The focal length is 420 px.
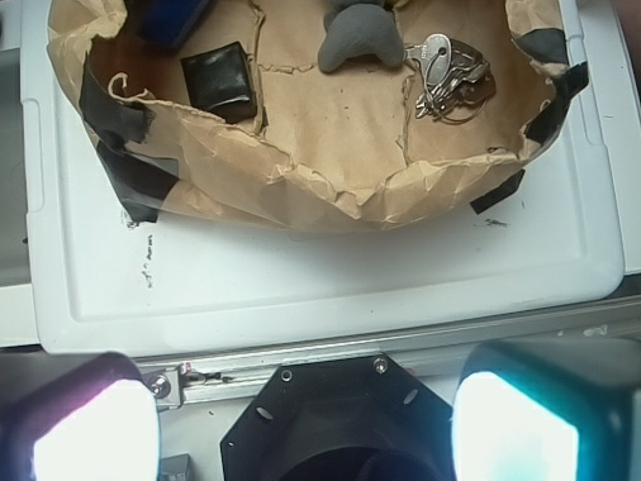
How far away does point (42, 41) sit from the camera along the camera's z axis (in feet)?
0.945

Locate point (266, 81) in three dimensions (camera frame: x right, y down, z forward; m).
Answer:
(-0.037, -0.112, 0.290)

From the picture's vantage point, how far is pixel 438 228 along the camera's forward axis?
0.292 meters

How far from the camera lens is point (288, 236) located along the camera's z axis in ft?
0.937

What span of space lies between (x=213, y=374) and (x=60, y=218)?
6.06 inches

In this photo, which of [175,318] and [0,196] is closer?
[175,318]

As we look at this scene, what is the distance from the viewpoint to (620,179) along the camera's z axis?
0.988 ft

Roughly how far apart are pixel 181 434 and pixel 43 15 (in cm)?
33.0

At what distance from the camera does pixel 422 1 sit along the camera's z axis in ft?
0.961

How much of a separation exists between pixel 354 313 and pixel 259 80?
17.4 centimetres

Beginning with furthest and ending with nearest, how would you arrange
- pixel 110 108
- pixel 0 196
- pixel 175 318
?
1. pixel 0 196
2. pixel 175 318
3. pixel 110 108

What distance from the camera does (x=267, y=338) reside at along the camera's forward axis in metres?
0.282

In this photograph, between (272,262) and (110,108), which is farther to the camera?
(272,262)

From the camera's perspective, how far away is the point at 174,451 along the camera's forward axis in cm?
27.7

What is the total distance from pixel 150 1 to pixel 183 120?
178 mm

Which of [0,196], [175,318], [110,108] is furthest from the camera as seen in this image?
[0,196]

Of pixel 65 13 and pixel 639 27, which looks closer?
pixel 65 13

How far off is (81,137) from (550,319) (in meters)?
0.354

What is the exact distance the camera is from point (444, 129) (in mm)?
294

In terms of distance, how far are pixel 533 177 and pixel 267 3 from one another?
0.745 ft

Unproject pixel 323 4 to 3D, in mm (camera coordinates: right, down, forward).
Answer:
(3, -171, 295)

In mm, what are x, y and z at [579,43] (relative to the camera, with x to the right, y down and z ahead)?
(192, -145, 302)

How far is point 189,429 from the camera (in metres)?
0.278
